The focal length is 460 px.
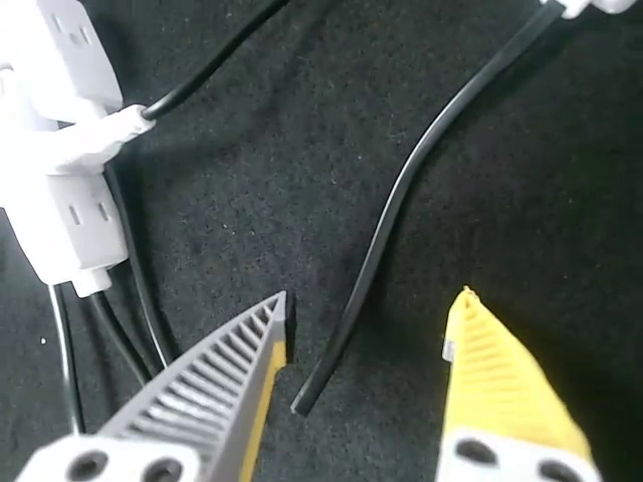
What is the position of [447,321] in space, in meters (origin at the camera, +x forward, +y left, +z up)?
(0.129, -0.038, -0.024)

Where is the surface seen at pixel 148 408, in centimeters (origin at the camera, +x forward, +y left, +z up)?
(8.5, 3.0, -3.2)

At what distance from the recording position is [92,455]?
7.1 centimetres

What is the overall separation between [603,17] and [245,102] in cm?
10.8

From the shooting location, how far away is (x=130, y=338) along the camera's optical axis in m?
0.169

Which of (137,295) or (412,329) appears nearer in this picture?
(412,329)

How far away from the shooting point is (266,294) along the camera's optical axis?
15.1 cm

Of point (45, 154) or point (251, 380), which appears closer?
point (251, 380)

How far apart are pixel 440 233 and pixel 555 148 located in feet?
0.122

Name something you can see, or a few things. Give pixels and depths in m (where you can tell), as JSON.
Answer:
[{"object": "black cable", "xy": [372, 261]}, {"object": "white outlet blocks", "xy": [65, 151], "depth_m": 0.147}]

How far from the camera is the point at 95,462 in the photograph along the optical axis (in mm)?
71

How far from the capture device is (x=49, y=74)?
0.510ft

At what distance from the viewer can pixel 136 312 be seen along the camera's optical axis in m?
0.169

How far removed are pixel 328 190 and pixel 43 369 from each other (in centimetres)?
13.6

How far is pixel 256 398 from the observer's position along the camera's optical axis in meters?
0.095

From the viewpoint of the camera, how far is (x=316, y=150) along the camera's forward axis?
0.148m

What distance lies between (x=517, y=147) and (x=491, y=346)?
0.058 metres
